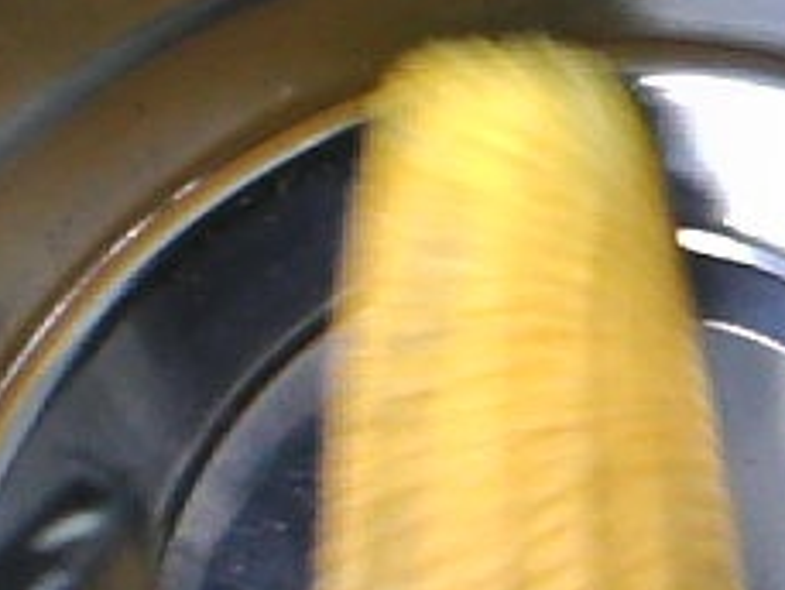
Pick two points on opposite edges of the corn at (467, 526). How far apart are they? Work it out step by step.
True size ~ 4.7 cm
Edge pixels: (323, 543), (724, 497)
Apparent size = sqrt((724 - 323)**2 + (543 - 497)**2) = 404 px
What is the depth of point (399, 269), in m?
0.21
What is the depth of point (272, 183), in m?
0.25
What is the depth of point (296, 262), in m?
0.26
